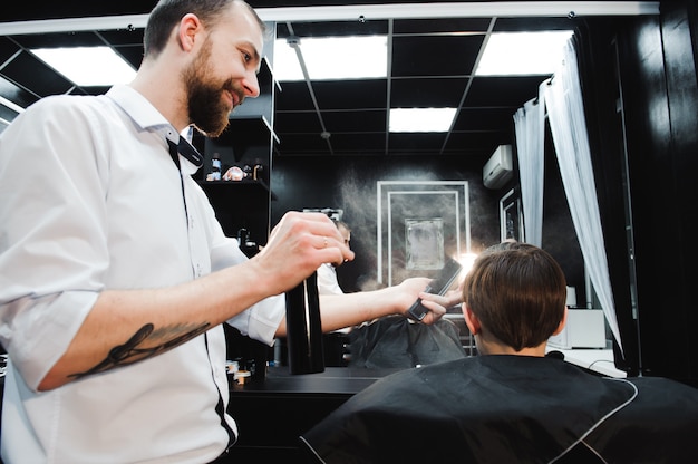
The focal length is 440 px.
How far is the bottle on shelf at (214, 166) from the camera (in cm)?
274.4
